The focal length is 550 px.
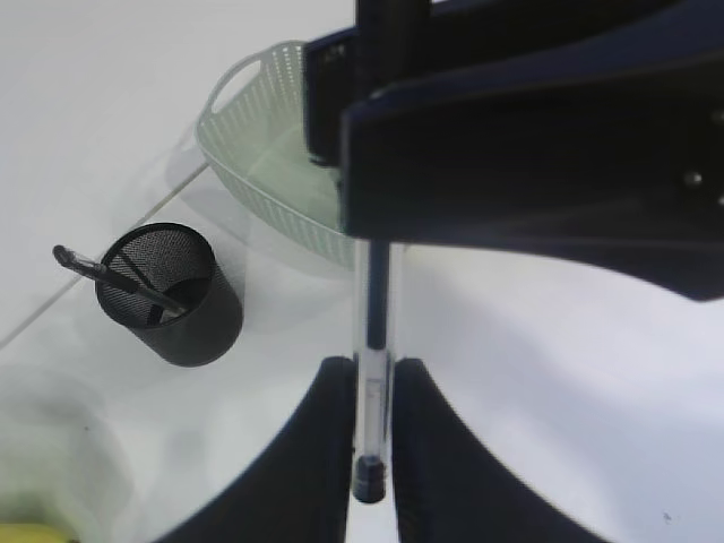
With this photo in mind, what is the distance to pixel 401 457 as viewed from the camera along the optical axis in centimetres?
10.1

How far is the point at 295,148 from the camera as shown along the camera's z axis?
0.578 meters

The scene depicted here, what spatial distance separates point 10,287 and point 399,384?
513mm

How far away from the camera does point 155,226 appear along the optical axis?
41.8cm

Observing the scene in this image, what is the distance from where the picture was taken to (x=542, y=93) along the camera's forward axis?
0.074 m

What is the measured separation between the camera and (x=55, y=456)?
404mm

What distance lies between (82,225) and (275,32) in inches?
11.99

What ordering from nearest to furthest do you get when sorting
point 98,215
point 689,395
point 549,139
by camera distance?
point 549,139 → point 689,395 → point 98,215

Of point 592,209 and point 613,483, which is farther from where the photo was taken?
point 613,483

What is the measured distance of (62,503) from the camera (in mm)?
393

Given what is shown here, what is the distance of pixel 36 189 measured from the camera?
55.1 centimetres

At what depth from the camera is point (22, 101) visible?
1.971 ft

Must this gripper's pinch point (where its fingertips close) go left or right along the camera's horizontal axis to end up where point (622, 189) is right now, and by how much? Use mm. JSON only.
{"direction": "right", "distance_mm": 34}

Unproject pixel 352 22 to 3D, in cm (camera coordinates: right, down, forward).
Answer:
(-1.2, -26.9, 65.2)

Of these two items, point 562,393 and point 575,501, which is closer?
point 575,501

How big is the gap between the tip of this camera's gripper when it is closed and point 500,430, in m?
0.356

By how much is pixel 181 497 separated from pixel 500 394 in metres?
0.261

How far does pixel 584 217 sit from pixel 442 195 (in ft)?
0.067

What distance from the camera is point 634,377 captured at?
460mm

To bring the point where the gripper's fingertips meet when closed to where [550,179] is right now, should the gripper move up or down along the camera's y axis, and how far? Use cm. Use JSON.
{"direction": "up", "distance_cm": 4.2}

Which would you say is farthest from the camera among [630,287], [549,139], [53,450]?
[630,287]

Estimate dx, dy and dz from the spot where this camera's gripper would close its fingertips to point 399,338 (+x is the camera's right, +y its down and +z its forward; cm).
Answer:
(3.0, 4.2, 35.8)

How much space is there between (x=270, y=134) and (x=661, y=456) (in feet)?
1.481

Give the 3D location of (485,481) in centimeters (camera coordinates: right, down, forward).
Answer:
(1.6, 3.0, 7.4)

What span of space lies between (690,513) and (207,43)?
641mm

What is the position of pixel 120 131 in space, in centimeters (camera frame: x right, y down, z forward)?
(-25.2, -12.6, 58.3)

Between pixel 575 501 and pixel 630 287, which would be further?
pixel 630 287
